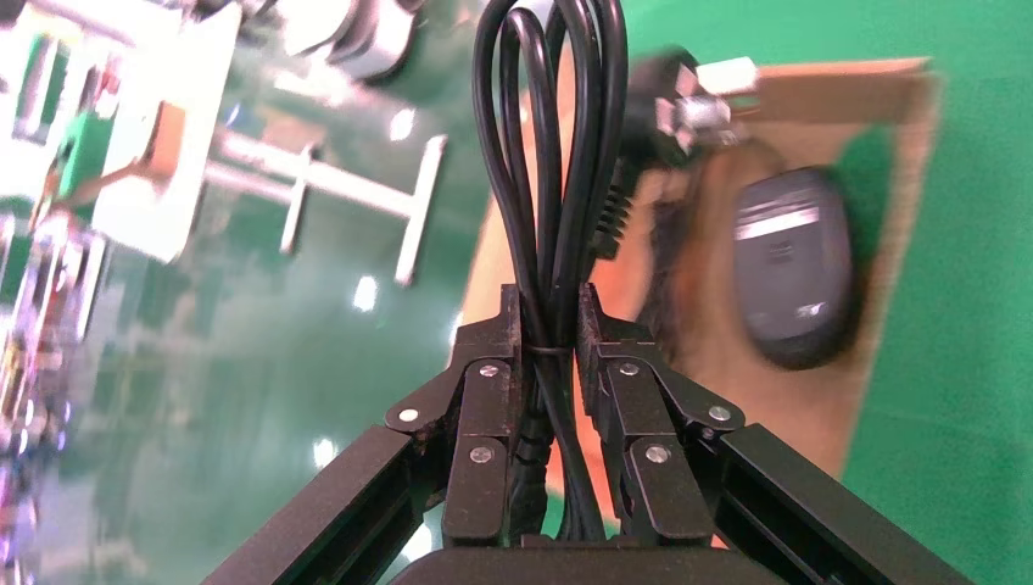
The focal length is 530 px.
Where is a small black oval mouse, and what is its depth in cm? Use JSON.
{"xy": [815, 287], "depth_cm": 23.0}
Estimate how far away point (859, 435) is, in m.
0.245
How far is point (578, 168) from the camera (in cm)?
13.6
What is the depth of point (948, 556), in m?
0.221
